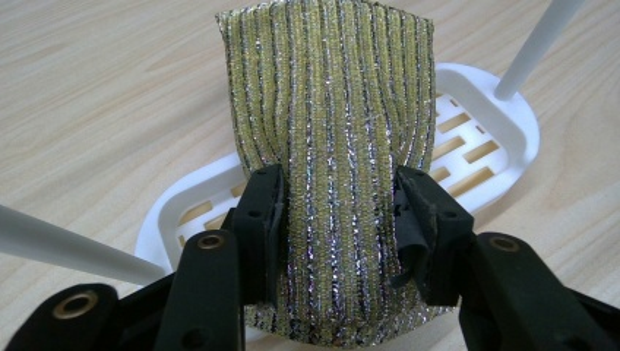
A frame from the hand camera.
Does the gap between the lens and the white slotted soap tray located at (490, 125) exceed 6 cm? yes
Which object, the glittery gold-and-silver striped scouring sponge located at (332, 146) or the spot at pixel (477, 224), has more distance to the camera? It would be the spot at pixel (477, 224).
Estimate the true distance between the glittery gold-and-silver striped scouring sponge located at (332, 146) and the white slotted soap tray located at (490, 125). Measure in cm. I'd say 8.6 cm.
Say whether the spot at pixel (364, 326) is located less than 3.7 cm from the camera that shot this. no
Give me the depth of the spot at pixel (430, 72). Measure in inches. Roughly 4.5 in from the viewpoint.
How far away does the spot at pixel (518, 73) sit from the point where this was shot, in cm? The camera is 11.9 cm from the spot at pixel (518, 73).
